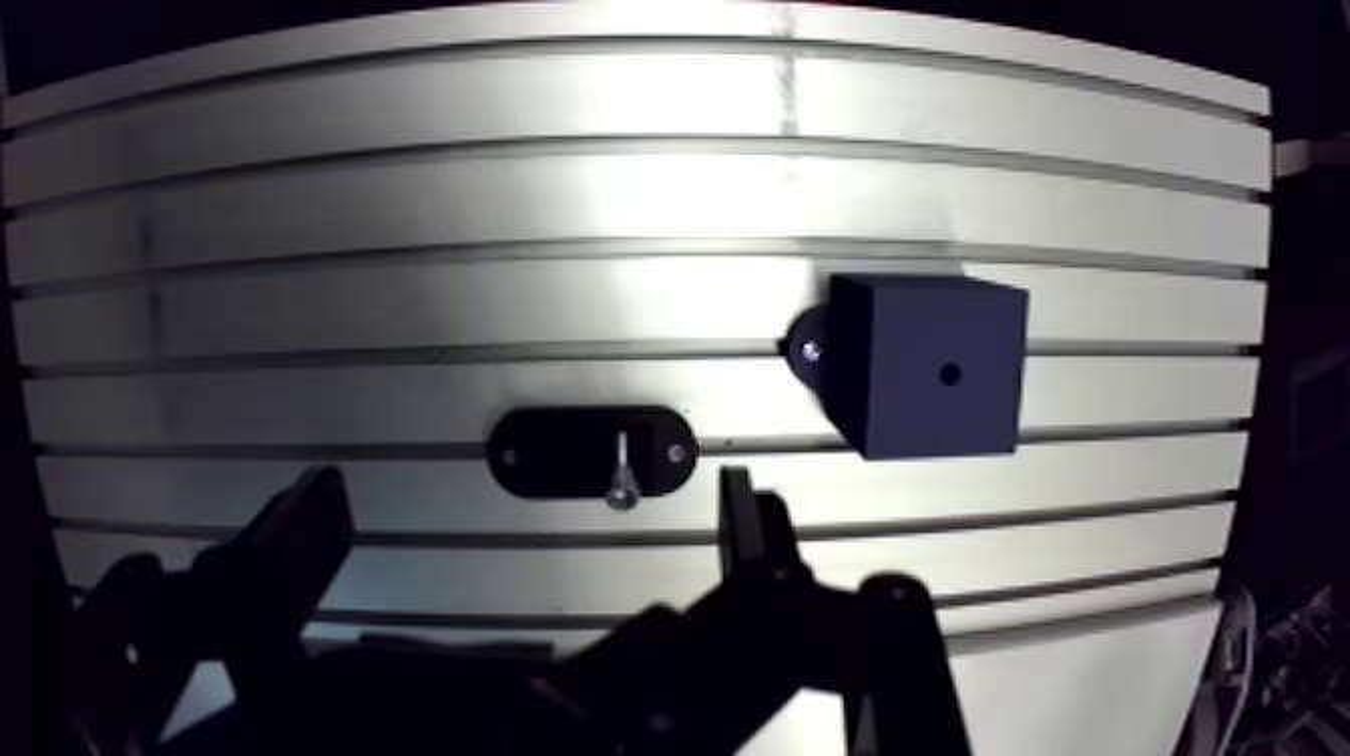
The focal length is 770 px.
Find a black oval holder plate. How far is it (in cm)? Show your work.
Position in the image: (551, 441)
Edges: (489, 453), (696, 453)
Size in the image = 696 - 489 = 207 px
True size: about 10.1 cm
Depth = focal length * true size / size in the image = 770 * 10.1 / 207 = 37.6 cm
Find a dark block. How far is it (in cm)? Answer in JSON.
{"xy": [925, 332], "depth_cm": 31.0}
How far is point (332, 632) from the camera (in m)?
0.405
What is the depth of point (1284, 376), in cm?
144.7
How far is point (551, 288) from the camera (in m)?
0.367
